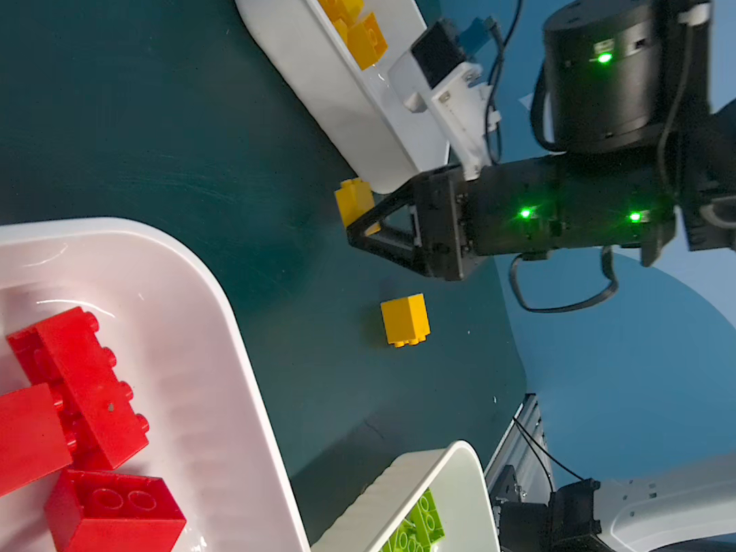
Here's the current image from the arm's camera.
Q1. camera to the spot at pixel (625, 135) distance pls
A rough figure will do. Tell me briefly.
A1. Approximately 10 in.

Q2. I'm wondering how far the spot at pixel (399, 163) is from the spot at pixel (261, 458). A rough figure will do. Tell me briefly.
A2. Straight line: 11 in.

Q3. The spot at pixel (486, 27) vs the spot at pixel (261, 458): is the first one farther from the camera?
A3. Yep

Q4. From where this photo was taken, how far away is the spot at pixel (242, 225)? A rough figure will do. Answer in a sentence.
A4. It's 12 in away.

Q5. Say the depth of the spot at pixel (514, 347). A rough figure will do. Answer in a sentence.
A5. It's 30 in away.

Q6. The spot at pixel (399, 163) is how far from the camera? A rough figure will do. Tell me briefly.
A6. 16 in, roughly.

